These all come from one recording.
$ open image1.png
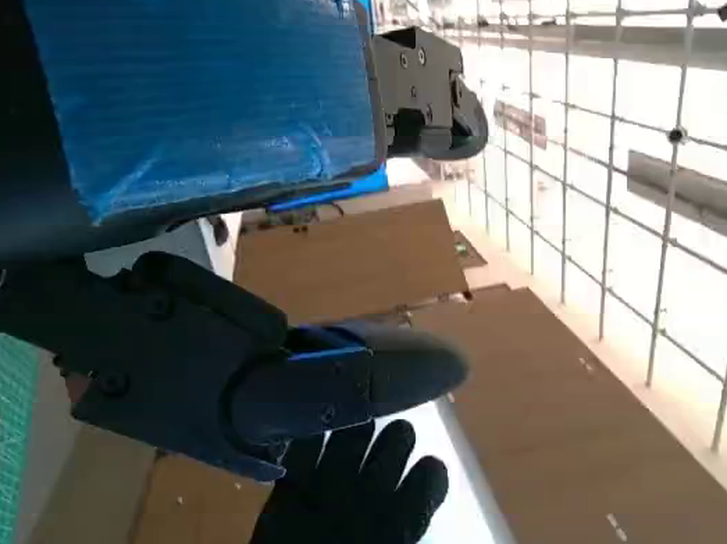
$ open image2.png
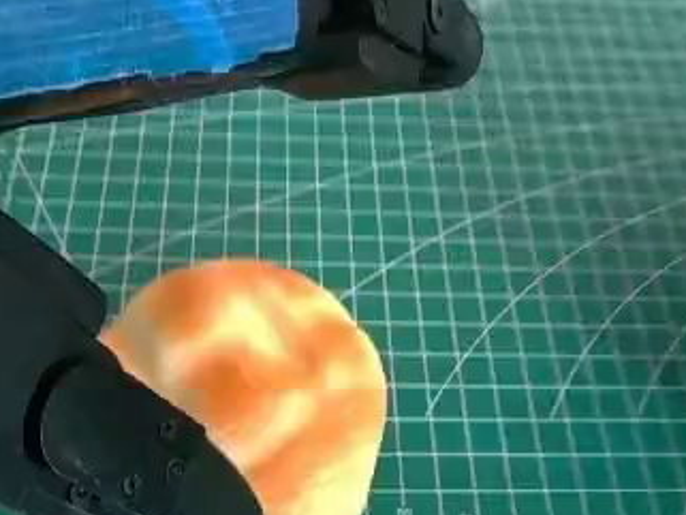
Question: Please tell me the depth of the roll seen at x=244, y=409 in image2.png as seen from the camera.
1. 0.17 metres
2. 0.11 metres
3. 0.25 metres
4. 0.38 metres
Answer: 1. 0.17 metres

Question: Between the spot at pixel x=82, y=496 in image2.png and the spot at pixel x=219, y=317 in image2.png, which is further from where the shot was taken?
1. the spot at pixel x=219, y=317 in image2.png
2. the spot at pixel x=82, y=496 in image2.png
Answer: 1. the spot at pixel x=219, y=317 in image2.png

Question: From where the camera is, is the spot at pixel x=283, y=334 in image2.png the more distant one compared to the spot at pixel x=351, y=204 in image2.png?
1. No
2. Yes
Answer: 1. No

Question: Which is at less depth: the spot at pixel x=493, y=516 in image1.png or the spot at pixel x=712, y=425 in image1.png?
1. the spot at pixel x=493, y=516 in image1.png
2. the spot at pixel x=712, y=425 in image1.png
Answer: 1. the spot at pixel x=493, y=516 in image1.png

